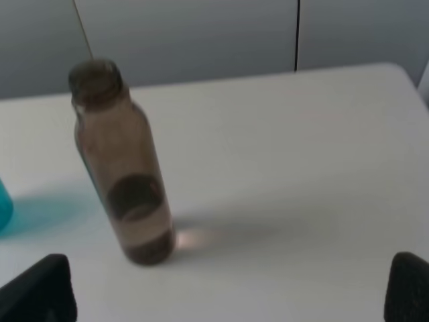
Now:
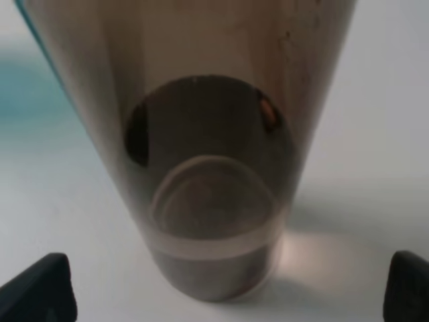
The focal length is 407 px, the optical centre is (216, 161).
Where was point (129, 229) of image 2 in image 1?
[104, 234]
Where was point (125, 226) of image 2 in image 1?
[102, 234]
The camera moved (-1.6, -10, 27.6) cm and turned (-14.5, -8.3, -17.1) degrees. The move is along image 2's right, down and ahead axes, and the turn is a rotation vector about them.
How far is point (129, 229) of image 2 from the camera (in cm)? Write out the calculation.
Same point in image 1: (104, 234)
Lens distortion: small
With the camera's turn undone = (104, 234) rotated by (14.5, 8.3, 17.1) degrees = (164, 105)
Disparity in y = 105 - 229 = -124 px
Pixels from centre = 105 - 161 = -56 px
Depth = (focal length * move down - pixels from centre * move ahead) / disparity = (407 * (-10) - (-56) * 27.6) / (-124) = (-4070 - (-1545.6)) / (-124) = -2524.4 / (-124) = 20.4 cm
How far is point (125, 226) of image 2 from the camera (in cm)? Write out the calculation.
Same point in image 1: (102, 234)
Lens distortion: small
With the camera's turn undone = (102, 234) rotated by (14.5, 8.3, 17.1) degrees = (163, 104)
Disparity in y = 104 - 226 = -122 px
Pixels from centre = 104 - 161 = -57 px
Depth = (focal length * move down - pixels from centre * move ahead) / disparity = (407 * (-10) - (-57) * 27.6) / (-122) = (-4070 - (-1573.2)) / (-122) = -2496.8 / (-122) = 20.5 cm
